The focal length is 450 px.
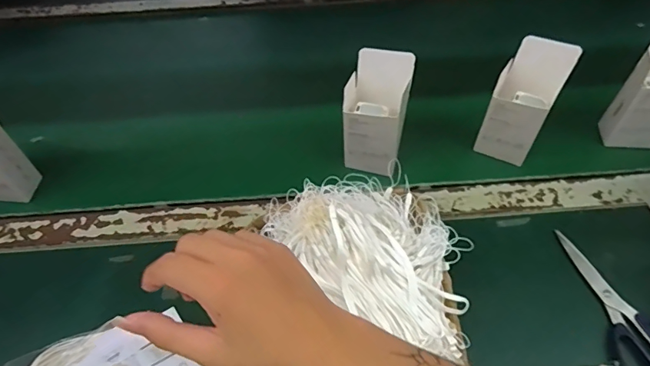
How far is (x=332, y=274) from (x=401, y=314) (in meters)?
0.072

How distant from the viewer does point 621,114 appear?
55.9 centimetres

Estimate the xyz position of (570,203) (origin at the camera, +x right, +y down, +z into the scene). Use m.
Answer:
(0.293, 0.024, 0.541)

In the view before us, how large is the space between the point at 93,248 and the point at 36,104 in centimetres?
27.5

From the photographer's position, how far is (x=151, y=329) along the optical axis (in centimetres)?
29.0

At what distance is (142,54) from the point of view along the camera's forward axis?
2.306ft

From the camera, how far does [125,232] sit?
0.533m

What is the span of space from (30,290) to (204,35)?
1.480ft

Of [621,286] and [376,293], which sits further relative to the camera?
[621,286]

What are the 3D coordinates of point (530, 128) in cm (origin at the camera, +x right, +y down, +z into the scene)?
(24.5, -6.4, 54.0)

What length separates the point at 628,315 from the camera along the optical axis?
458mm

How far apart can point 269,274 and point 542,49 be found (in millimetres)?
397

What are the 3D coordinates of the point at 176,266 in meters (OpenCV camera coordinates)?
(-0.095, 0.053, 0.290)

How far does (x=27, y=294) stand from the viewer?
50.1 cm

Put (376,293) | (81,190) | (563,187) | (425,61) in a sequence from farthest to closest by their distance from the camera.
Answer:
(425,61)
(81,190)
(563,187)
(376,293)

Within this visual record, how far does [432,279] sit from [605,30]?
562 millimetres

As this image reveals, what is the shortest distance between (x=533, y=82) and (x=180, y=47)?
517mm

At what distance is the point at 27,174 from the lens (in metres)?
0.550

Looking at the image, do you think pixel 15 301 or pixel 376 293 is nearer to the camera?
pixel 376 293

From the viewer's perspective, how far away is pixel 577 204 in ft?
1.774

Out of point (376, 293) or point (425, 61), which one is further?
point (425, 61)

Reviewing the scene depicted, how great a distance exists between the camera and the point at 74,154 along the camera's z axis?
0.630 m

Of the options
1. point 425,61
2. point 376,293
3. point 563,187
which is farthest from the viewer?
point 425,61
